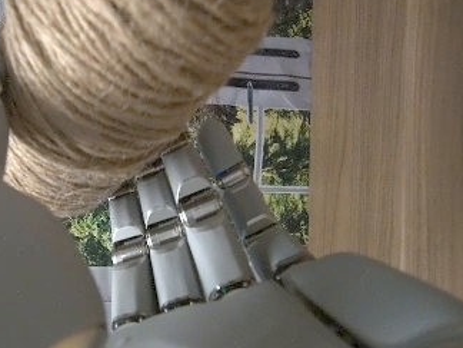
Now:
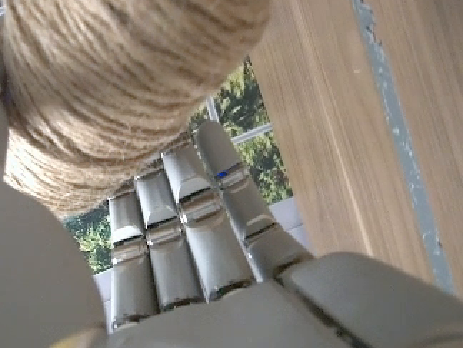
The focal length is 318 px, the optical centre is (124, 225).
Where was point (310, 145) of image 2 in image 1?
[361, 220]
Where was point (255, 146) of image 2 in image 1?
[287, 204]
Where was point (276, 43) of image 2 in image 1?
[359, 105]
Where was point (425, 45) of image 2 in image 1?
out of view
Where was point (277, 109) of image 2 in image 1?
[328, 175]
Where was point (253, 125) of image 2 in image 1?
[293, 182]
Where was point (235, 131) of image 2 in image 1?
[274, 179]
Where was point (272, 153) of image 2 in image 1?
[301, 218]
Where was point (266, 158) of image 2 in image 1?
[294, 220]
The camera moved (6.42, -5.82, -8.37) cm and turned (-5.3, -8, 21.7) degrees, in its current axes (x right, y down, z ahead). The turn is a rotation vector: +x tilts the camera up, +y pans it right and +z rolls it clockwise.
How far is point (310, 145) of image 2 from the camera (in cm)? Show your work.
Same point in image 1: (361, 220)
Lens distortion: small, but non-square pixels can throw off triangulation
Depth by eye ≈ 42.4 cm
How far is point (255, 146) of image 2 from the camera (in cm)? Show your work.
Same point in image 1: (287, 204)
Lens distortion: small, but non-square pixels can throw off triangulation
Depth by eye ≈ 53.4 cm
